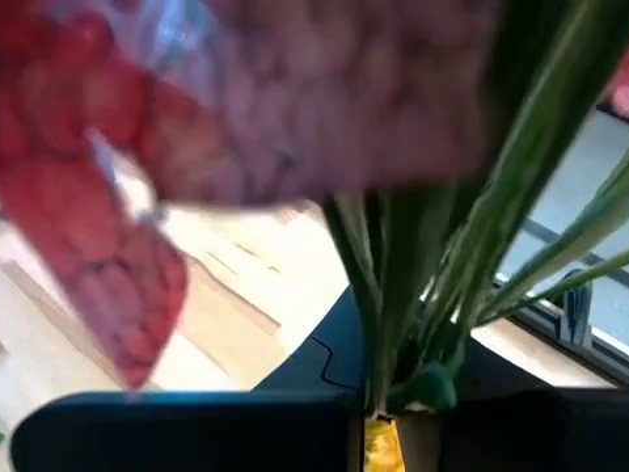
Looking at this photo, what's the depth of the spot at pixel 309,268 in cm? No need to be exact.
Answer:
roughly 39 cm
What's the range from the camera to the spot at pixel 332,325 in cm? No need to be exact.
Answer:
roughly 8 cm
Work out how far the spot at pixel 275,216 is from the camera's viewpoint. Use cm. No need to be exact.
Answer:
roughly 43 cm
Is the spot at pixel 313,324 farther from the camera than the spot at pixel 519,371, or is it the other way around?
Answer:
the spot at pixel 313,324
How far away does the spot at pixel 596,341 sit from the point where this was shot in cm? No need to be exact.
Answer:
roughly 33 cm
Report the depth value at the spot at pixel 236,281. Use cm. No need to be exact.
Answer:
roughly 38 cm
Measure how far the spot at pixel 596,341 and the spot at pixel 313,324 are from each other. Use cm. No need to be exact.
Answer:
roughly 23 cm
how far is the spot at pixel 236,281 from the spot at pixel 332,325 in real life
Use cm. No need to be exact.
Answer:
roughly 31 cm
